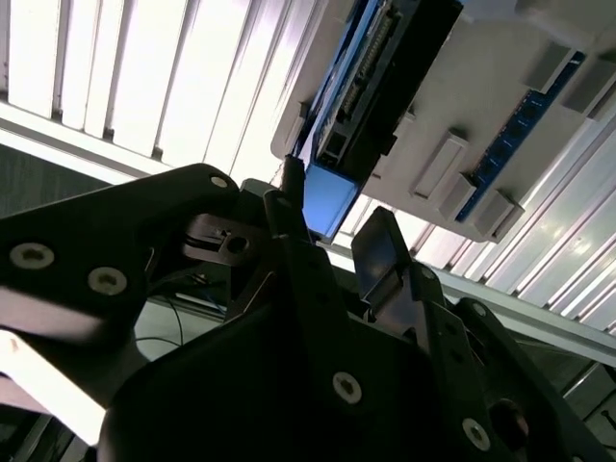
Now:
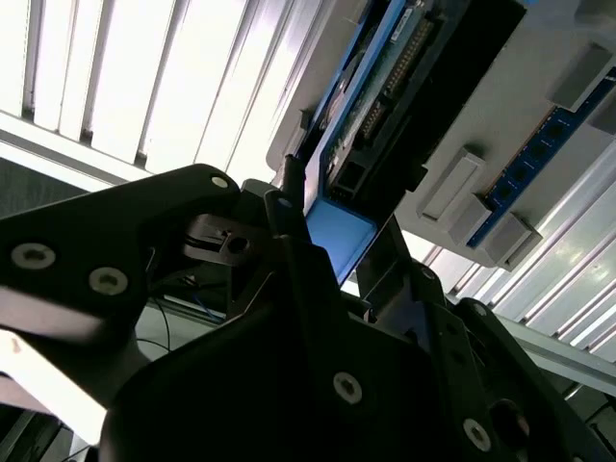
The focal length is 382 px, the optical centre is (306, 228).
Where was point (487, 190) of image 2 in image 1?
[472, 169]
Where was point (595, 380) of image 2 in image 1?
[585, 348]
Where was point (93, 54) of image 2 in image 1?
[114, 59]
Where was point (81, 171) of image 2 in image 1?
[104, 166]
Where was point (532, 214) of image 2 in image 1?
[516, 191]
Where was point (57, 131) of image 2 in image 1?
[82, 130]
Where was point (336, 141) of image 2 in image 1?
[325, 120]
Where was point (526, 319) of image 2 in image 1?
[518, 291]
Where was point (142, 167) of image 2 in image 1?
[159, 160]
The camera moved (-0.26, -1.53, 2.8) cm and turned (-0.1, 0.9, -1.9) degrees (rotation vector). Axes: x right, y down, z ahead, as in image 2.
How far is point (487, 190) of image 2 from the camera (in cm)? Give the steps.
In image 1: (472, 169)
Lens distortion: small
Corrected for the turn = (472, 169) rotated by (0.1, -0.9, 1.9) degrees = (467, 174)
Parallax in x = 467 - 487 = -20 px
Pixels from centre = 467 - 306 = 161 px
Depth = (focal length * move right - pixels from centre * move ahead) / parallax = (382 * (-0.26) - 161 * 2.8) / (-20) = (-99.32 - 450.8) / (-20) = -550.12 / (-20) = 27.5 cm
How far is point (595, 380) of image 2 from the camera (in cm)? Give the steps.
In image 1: (585, 348)
Lens distortion: small
Corrected for the turn = (585, 348) rotated by (0.1, -0.9, 1.9) degrees = (572, 355)
Parallax in y = 355 - 380 = -25 px
Pixels from centre = 355 - 228 = 127 px
Depth = (focal length * move down - pixels from centre * move ahead) / parallax = (382 * (-1.53) - 127 * 2.8) / (-25) = (-584.46 - 355.6) / (-25) = -940.06 / (-25) = 37.6 cm
